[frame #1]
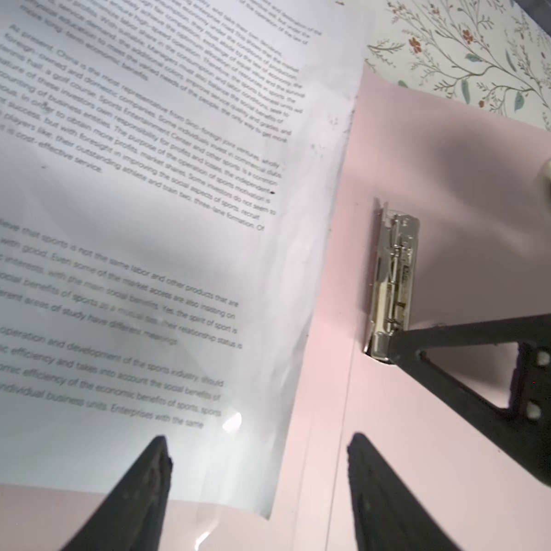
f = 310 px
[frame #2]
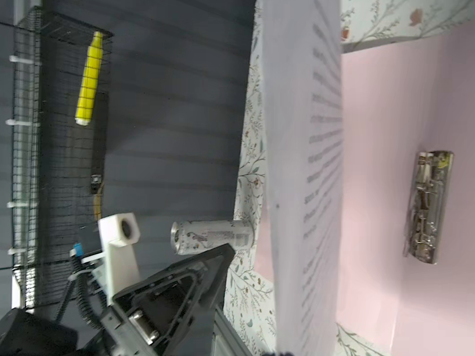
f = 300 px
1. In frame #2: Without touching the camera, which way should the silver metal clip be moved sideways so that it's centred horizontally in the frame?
left
